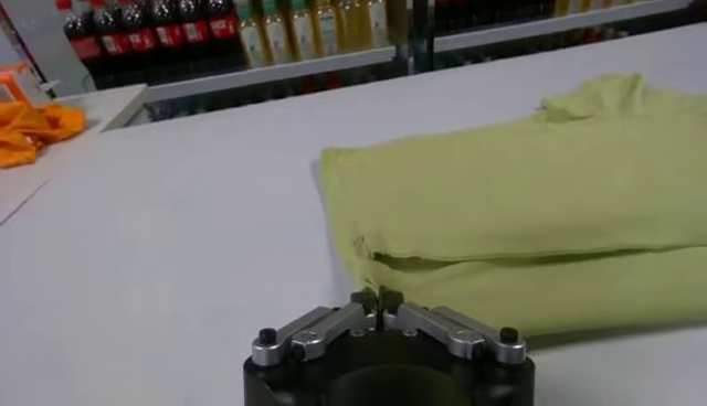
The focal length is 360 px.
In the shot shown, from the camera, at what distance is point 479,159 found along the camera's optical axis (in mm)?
368

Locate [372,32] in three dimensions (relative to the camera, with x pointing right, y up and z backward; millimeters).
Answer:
(51, 502, -1056)

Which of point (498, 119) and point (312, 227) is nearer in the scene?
point (312, 227)

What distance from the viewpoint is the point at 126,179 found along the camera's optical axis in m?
0.445

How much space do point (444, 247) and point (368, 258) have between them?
5.7cm

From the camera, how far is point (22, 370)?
25.0 cm

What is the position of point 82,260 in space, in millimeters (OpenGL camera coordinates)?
(-253, -53, -332)

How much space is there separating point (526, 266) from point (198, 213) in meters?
0.308

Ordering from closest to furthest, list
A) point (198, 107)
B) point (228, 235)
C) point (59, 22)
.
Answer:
point (228, 235) < point (59, 22) < point (198, 107)

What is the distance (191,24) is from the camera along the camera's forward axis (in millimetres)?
963

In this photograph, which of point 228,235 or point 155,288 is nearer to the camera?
point 155,288

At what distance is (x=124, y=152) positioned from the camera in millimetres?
505

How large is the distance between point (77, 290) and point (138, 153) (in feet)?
0.816

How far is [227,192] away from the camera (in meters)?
0.399

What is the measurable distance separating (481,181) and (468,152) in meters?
0.056

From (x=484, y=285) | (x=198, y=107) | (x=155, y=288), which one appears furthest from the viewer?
(x=198, y=107)

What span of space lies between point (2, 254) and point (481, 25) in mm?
1213

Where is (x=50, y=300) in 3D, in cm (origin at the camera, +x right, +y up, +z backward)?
(-25.4, -8.0, -29.8)

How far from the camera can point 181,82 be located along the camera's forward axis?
3.324 ft

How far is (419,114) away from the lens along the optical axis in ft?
1.647

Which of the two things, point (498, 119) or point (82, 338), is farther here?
point (498, 119)

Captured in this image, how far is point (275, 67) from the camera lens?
3.410 ft

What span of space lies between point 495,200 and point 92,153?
1.773 ft
